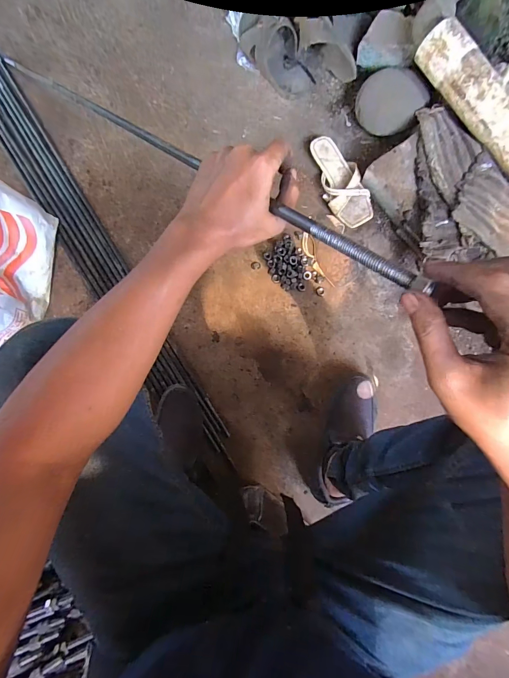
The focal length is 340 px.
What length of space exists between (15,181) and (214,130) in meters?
0.495

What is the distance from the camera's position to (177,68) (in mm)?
887

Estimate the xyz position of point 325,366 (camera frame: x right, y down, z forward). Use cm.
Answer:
(15.8, 6.1, 75.6)

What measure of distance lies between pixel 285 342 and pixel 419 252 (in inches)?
14.29

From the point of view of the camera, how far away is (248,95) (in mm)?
874

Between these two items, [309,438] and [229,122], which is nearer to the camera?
[309,438]

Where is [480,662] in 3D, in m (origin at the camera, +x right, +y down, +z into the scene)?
(0.437, 0.626, 0.657)

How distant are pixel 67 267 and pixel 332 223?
0.629m

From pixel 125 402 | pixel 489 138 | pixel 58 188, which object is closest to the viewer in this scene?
pixel 125 402

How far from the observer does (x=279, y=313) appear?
779mm

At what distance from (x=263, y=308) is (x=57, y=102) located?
0.738 meters

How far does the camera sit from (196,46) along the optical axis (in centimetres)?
89.5

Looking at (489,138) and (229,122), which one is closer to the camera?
(489,138)

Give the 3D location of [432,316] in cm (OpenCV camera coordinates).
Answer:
(11.2, -1.4, 21.2)

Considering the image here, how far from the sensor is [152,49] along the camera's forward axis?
0.891 meters

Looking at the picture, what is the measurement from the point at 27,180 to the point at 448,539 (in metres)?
1.050

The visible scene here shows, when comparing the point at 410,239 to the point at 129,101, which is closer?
the point at 410,239

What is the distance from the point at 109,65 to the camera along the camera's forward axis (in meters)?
0.874

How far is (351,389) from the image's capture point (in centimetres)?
70.0

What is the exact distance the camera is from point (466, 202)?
70.0 cm

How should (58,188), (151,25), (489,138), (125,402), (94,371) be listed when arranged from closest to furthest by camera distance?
1. (94,371)
2. (125,402)
3. (489,138)
4. (58,188)
5. (151,25)

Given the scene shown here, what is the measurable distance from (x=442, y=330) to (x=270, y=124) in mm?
849

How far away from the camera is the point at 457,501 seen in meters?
0.346
